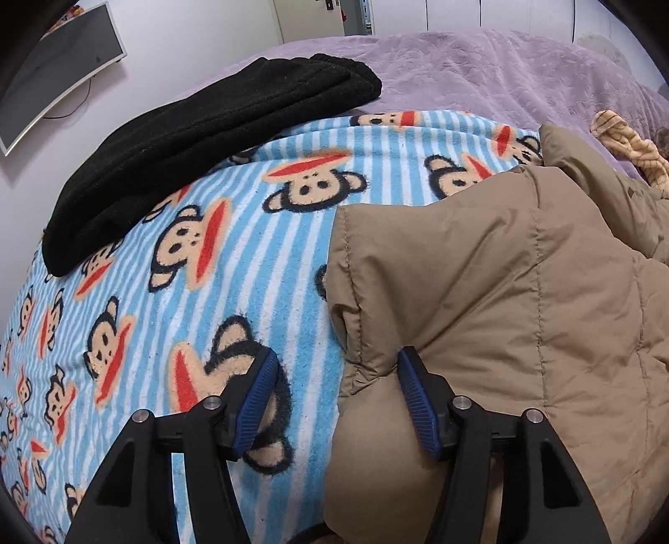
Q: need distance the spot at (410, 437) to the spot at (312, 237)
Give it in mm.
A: 122 mm
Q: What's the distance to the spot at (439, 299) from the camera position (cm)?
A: 10.4 cm
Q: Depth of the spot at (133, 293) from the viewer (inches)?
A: 5.8 in
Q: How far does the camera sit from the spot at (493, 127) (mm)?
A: 201 mm
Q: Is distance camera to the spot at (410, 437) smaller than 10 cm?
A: yes
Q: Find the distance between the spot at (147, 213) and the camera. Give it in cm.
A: 19.9 cm
